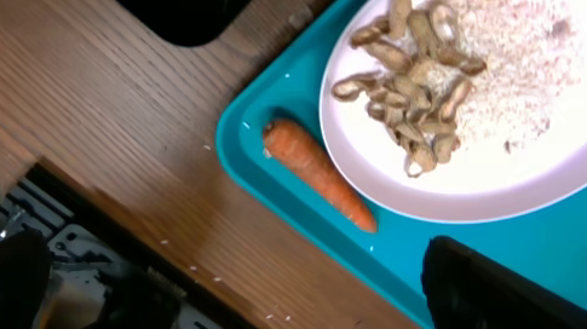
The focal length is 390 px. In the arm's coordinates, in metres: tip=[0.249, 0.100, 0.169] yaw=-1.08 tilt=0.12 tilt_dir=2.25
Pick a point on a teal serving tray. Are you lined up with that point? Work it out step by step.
Teal serving tray: pixel (544, 243)
Where the gripper would land: (269, 38)
Offset right in the picture ≈ 0.218 m
Offset up in the picture ≈ -0.150 m
Picture right, in the arm's axes = (cos(yaw), sin(yaw)) = (cos(-1.08), sin(-1.08)) = (0.471, -0.882)
Picture up, in the arm's axes = (-sin(yaw), cos(yaw)) = (0.882, 0.471)
Move = offset right × picture right + offset up × picture up = 0.218 × (0.471, -0.882) + (-0.150) × (0.882, 0.471) = (-0.030, -0.263) m
New position = tip + move = (0.249, 0.100) + (-0.030, -0.263) = (0.219, -0.163) m
Length of the move = √((-0.030)² + (-0.263)²) = 0.265 m
Lined up (within 0.02 m)? 0.265 ≥ 0.02, so no
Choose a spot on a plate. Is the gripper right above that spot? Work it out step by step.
Plate: pixel (495, 183)
Where the gripper would land: (269, 38)
Offset right in the picture ≈ 0.161 m
Offset up in the picture ≈ -0.092 m
Picture right, in the arm's axes = (cos(yaw), sin(yaw)) = (cos(-1.08), sin(-1.08)) = (0.471, -0.882)
Picture up, in the arm's axes = (-sin(yaw), cos(yaw)) = (0.882, 0.471)
Move = offset right × picture right + offset up × picture up = 0.161 × (0.471, -0.882) + (-0.092) × (0.882, 0.471) = (-0.005, -0.185) m
New position = tip + move = (0.249, 0.100) + (-0.005, -0.185) = (0.244, -0.085) m
Length of the move = √((-0.005)² + (-0.185)²) = 0.185 m
Lined up (within 0.02 m)? 0.185 ≥ 0.02, so no
